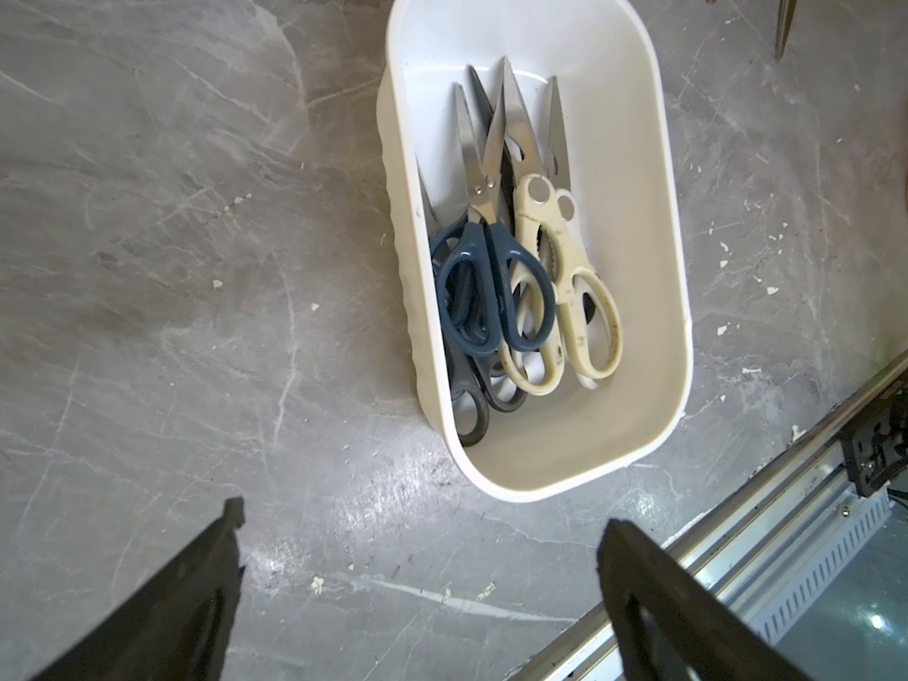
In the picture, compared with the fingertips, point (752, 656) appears lower.
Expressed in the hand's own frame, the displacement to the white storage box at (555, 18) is 3 inches right, 5 inches up and 8 inches forward.
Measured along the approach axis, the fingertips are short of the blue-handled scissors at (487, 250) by 6 inches.
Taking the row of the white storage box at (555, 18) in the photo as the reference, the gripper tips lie below it.
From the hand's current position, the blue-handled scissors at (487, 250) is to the right.
